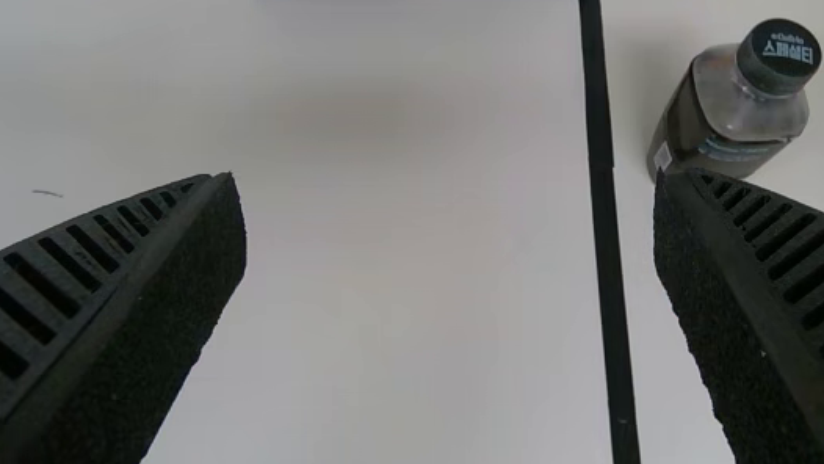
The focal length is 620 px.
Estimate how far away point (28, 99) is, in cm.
47.4
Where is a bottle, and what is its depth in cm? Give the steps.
Position in the image: (730, 107)
Edge pixels: (681, 80), (795, 137)
Size in pixels = √((795 − 681)² + (137 − 80)²) = 127 px
Real size ≈ 7.3 cm
Distance = focal length × real size / size in pixels = 620 × 7.3 / 127 = 35.6 cm
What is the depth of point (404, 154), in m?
0.469
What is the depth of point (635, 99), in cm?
49.9
